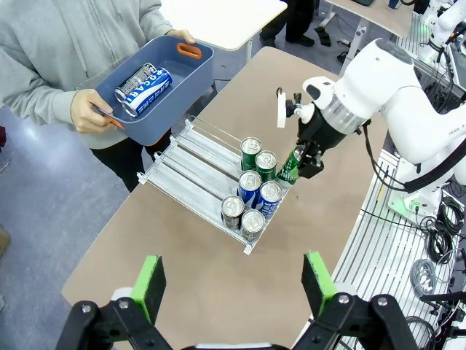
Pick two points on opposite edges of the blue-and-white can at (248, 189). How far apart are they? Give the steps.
Real size ≈ 4.8 cm
Endpoints: (238, 188), (259, 190)
Size in the image = √((259 − 238)² + (190 − 188)²) = 21 px
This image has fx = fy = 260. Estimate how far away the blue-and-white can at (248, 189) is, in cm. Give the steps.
Distance = focal length × real size ÷ size in the image = 260 × 4.8 ÷ 21 = 59.4 cm
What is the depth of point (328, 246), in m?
0.67
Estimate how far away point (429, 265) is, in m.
0.73
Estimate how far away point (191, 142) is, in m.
0.80
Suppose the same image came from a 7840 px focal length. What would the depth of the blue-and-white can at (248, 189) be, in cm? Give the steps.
Distance = focal length × real size ÷ size in the image = 7840 × 4.8 ÷ 21 = 1792.0 cm
